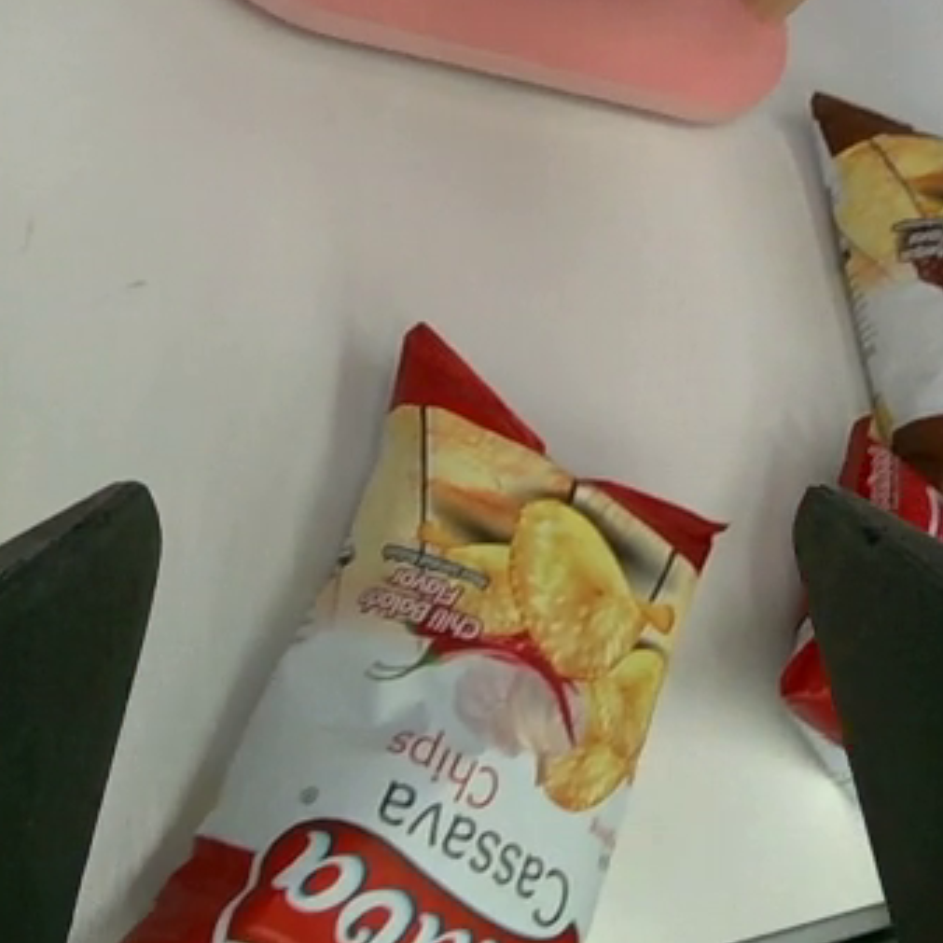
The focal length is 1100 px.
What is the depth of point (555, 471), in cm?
43.3
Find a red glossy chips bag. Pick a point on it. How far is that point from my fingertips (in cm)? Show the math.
Where the fingertips would meet: pixel (485, 515), depth ≈ 14.9 cm
Red glossy chips bag: pixel (398, 860), depth ≈ 34.6 cm
Forward = object depth − fingertip depth = 34.6 − 14.9 = 19.7 cm
Right of the fingertips ≈ -3.0 cm
Down from the fingertips ≈ 13.6 cm
Total distance = √(forward² + right² + down²) = √(19.7² + (-3.0)² + 13.6²) = 24.1 cm
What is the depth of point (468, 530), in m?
0.403
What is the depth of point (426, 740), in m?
0.364
